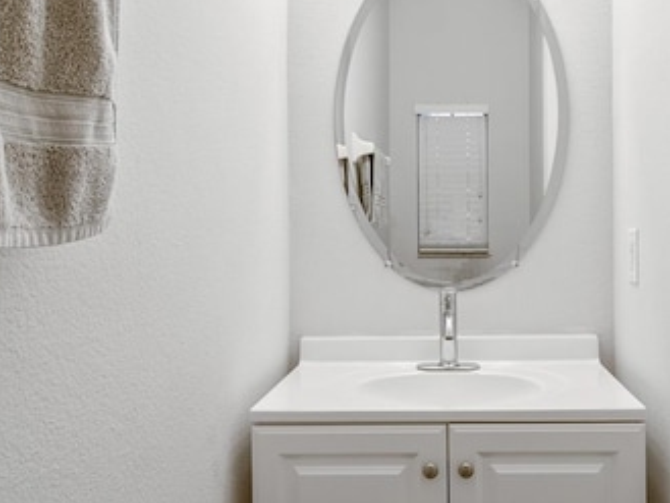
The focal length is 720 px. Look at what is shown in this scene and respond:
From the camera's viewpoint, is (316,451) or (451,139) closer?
(316,451)

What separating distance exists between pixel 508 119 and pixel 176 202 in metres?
0.99

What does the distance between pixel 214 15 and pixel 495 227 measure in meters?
0.87

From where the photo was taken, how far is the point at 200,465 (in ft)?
4.17

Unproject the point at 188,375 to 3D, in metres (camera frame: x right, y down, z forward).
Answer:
(-0.23, 0.20, 1.22)

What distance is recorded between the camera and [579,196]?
70.6 inches

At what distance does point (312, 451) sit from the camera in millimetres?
1383

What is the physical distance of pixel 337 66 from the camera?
1.91m

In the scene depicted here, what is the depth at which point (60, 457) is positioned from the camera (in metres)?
0.87

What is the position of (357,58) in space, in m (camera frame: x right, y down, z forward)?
(0.06, -0.51, 1.90)

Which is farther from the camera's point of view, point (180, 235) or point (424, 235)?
point (424, 235)

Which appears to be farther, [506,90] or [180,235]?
[506,90]

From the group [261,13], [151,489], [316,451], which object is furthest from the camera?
[261,13]

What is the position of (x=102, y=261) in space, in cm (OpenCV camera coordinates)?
(-28, 1, 95)

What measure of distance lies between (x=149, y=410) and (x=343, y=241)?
90cm

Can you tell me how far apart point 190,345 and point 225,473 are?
308 mm

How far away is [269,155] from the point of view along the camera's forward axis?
173cm

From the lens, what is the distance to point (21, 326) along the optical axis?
0.80m

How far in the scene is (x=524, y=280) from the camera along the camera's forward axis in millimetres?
1821

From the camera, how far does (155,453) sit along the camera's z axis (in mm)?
1103

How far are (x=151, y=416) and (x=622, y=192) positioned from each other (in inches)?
45.7

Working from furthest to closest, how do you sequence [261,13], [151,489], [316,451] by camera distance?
1. [261,13]
2. [316,451]
3. [151,489]

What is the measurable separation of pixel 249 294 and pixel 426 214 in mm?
553
